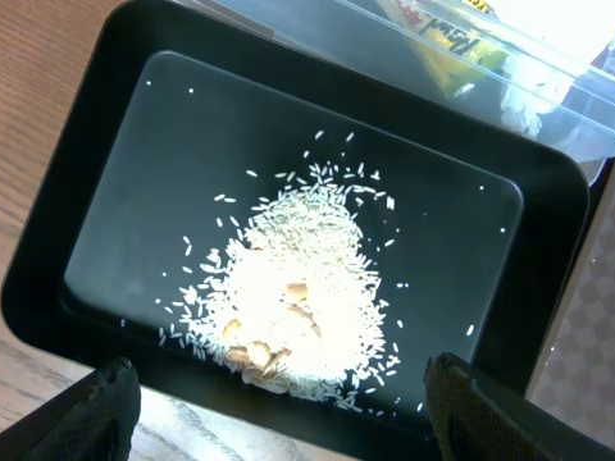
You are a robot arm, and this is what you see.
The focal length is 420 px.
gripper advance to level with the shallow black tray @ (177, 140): 173 mm
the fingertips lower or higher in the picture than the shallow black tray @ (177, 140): lower
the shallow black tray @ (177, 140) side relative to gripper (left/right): left
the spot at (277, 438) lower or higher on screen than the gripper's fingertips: lower
